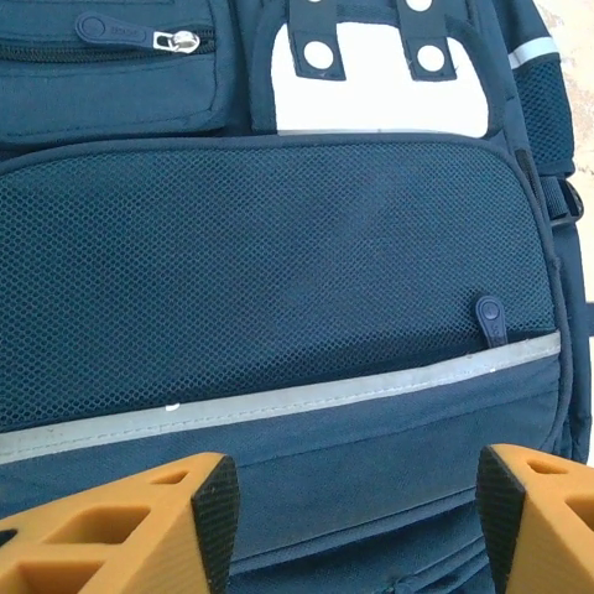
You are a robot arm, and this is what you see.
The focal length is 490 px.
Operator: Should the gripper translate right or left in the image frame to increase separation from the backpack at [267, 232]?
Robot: right
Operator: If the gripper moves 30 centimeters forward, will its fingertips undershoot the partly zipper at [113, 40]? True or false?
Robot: false
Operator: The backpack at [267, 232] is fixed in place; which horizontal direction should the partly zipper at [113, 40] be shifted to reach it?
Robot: right
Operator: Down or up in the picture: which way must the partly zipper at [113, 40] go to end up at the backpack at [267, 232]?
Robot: down
